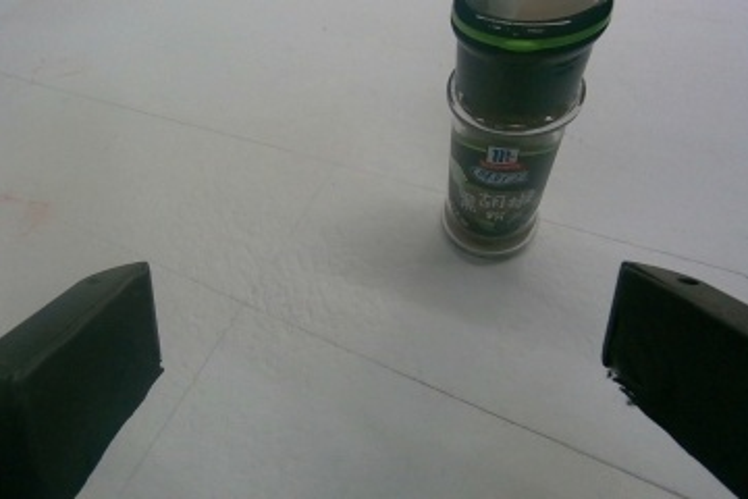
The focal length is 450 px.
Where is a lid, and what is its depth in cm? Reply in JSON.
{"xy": [508, 25], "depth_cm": 11.6}
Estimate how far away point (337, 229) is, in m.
0.224
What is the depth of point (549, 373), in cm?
17.1
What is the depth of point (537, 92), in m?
0.129
